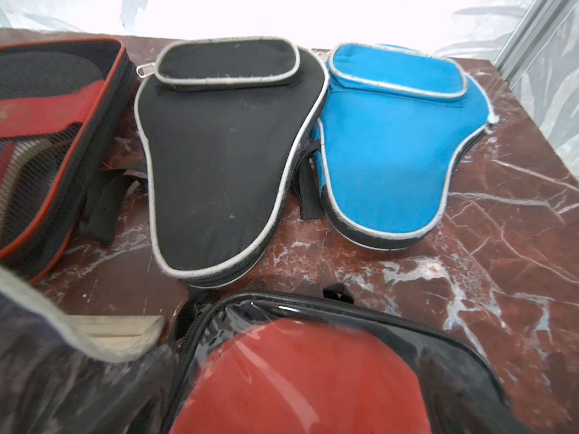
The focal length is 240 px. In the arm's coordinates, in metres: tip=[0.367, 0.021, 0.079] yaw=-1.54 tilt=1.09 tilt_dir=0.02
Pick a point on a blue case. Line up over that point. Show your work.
Blue case: at (408, 112)
Where the gripper would land: (291, 370)
Gap right in the image ≈ 0.107 m
Gap up in the image ≈ 0.201 m
Image right, in the arm's axes = (cos(yaw), sin(yaw)) = (cos(-1.54), sin(-1.54)) = (0.031, -1.000)
Image up, in the arm's axes = (-sin(yaw), cos(yaw)) = (1.000, 0.031)
Move = gap right × image right + gap up × image up = 0.107 × (0.031, -1.000) + 0.201 × (1.000, 0.031) = (0.204, -0.101) m
Target = tip + move = (0.367, 0.021) + (0.204, -0.101) = (0.571, -0.080) m
Length of the move = √(0.204² + (-0.101)²) = 0.228 m
Already lined up (within 0.02 m)? 0.228 ≥ 0.02, so no
